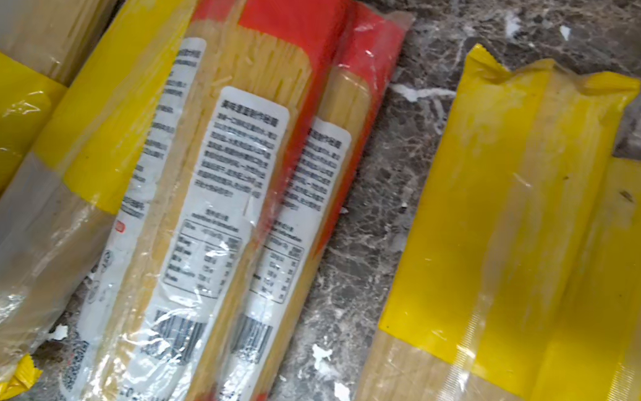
> distance from point 85,147 to point 479,288, in centimetres? Number only.
22.7
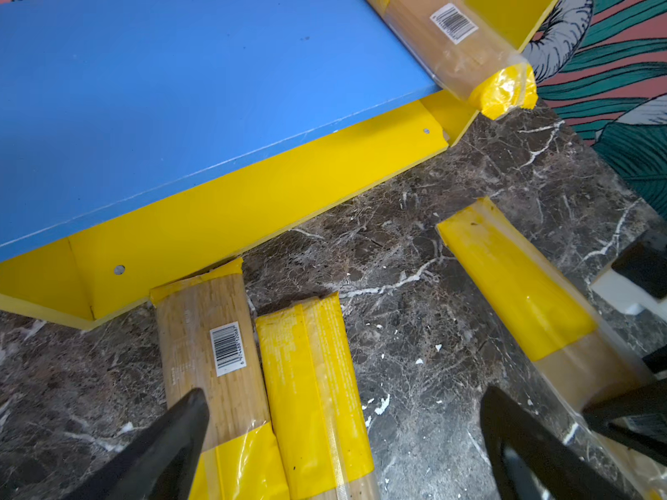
> distance from point 348,62 to point 68,432, in centimetres? Number only.
38.3
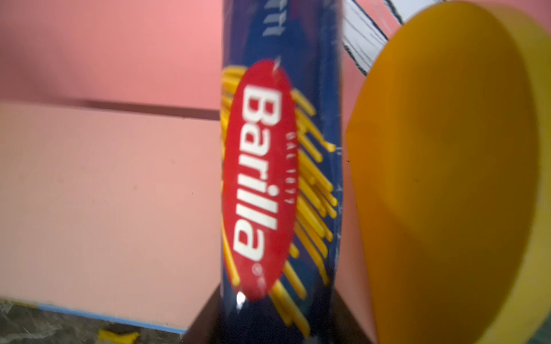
> distance from point 200,294 to point 99,291, in centimetres? Number only.
6.7
